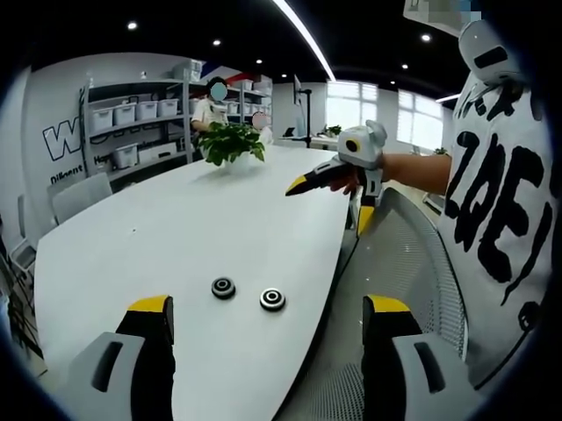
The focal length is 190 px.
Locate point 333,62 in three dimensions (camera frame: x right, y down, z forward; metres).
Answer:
(1.396, -3.699, 3.277)

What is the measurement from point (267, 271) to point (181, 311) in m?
0.189

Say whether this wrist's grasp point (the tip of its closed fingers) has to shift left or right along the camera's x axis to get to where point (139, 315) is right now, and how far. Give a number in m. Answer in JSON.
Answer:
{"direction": "left", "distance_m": 0.076}

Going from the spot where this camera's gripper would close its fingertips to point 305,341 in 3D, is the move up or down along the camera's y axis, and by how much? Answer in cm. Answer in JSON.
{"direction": "down", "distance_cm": 13.4}

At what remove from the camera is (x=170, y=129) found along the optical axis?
239.1 cm

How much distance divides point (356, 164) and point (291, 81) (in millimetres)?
5775

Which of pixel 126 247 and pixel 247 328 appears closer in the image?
pixel 247 328

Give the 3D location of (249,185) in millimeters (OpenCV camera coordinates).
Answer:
(-119, -127, 827)

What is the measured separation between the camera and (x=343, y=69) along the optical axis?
3.514m

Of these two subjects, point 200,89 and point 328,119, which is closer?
point 200,89

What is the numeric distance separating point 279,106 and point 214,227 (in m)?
5.577

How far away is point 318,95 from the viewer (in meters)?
4.584

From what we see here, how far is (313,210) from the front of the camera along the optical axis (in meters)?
0.611

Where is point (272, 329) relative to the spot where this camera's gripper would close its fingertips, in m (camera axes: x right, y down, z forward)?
(-0.009, 0.122, 0.135)

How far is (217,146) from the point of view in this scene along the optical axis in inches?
34.41

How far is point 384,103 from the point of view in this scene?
3.953 meters

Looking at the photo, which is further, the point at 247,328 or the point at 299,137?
the point at 299,137

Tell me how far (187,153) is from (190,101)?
81.4 cm

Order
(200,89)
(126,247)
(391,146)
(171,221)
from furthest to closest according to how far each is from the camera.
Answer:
(391,146) → (200,89) → (171,221) → (126,247)

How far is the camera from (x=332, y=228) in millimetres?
511

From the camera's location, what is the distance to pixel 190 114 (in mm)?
2244

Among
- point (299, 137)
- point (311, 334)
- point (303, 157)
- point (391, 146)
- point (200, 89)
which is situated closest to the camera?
point (311, 334)

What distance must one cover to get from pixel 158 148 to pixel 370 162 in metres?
2.698

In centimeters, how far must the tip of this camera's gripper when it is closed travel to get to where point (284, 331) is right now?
18.1

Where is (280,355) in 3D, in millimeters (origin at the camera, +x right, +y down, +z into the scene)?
(6, 203, 209)

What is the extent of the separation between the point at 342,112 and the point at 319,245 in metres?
5.395

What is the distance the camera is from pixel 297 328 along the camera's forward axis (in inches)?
9.90
